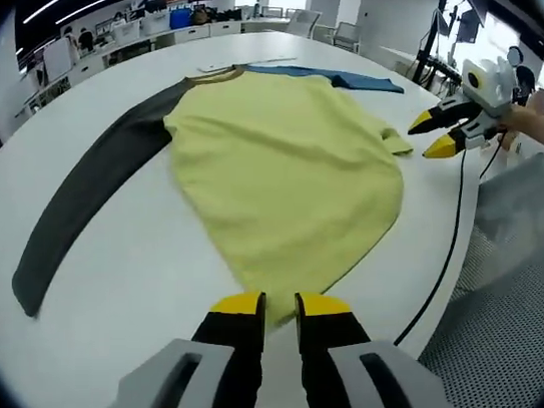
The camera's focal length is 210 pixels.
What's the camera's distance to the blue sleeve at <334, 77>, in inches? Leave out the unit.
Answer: 14.9
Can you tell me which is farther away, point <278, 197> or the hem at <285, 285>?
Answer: point <278, 197>
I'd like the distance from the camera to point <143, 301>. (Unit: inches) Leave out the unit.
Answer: 4.8
